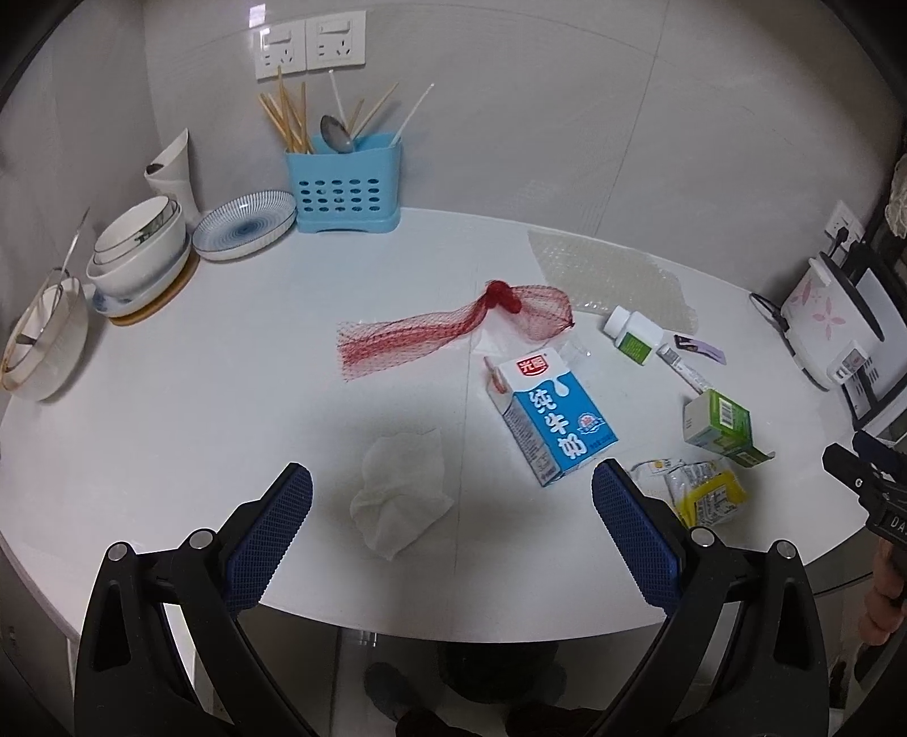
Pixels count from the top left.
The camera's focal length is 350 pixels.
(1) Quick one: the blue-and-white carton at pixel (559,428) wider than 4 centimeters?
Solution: yes
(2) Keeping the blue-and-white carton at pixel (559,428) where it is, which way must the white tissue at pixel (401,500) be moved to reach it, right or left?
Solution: right
